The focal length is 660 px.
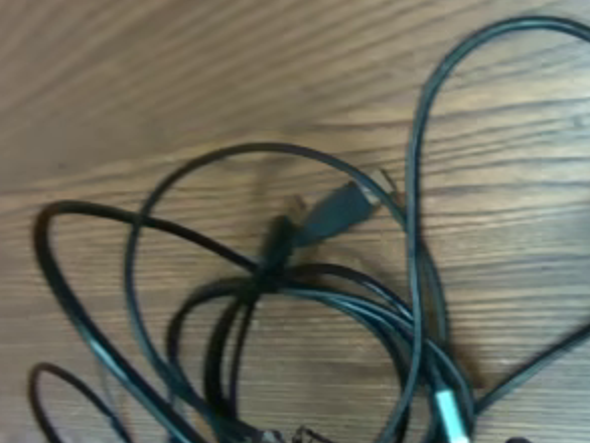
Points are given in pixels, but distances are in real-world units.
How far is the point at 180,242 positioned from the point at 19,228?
0.131 metres

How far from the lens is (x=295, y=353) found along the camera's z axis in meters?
0.335

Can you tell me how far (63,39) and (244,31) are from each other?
0.122 meters

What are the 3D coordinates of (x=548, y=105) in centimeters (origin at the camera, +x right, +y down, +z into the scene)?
(9.8, -4.5, 23.9)

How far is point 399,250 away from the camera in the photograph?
28.9 cm

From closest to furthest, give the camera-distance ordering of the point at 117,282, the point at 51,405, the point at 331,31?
the point at 331,31 < the point at 117,282 < the point at 51,405

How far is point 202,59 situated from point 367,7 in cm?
9.3

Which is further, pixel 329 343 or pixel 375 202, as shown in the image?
pixel 329 343

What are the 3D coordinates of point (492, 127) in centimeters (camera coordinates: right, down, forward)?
(8.0, -3.8, 25.4)

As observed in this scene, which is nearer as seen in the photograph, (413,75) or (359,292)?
(413,75)

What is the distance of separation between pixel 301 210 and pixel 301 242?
15 millimetres

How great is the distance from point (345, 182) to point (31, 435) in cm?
31.6

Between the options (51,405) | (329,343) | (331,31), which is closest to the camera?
(331,31)

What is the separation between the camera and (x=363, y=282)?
298mm

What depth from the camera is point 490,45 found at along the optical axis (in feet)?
0.813

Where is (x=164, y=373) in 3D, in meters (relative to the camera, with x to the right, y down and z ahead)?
(-0.061, 0.073, 0.328)

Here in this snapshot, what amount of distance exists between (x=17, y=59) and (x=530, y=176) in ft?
0.995

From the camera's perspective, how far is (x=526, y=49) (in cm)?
24.0

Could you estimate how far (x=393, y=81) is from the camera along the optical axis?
0.899 ft

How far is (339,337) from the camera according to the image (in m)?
0.317

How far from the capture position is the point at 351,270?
11.86 inches

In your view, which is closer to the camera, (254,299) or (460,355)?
(460,355)

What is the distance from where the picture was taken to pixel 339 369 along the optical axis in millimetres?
321
